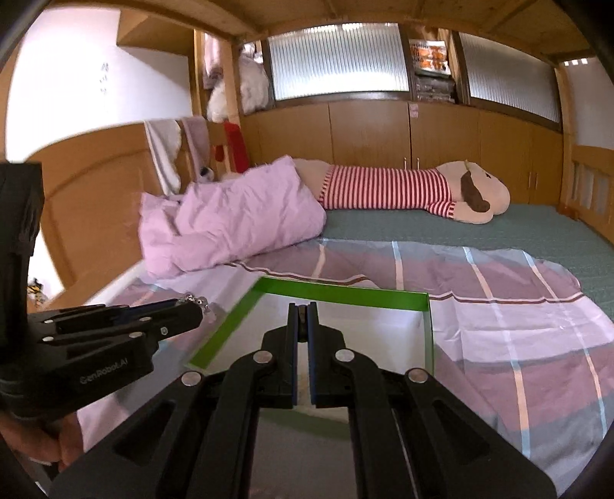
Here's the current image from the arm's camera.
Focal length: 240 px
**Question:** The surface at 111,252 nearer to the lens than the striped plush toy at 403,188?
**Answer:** yes

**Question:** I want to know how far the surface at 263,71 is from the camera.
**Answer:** ~0.988 meters

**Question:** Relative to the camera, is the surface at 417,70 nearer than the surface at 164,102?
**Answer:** yes

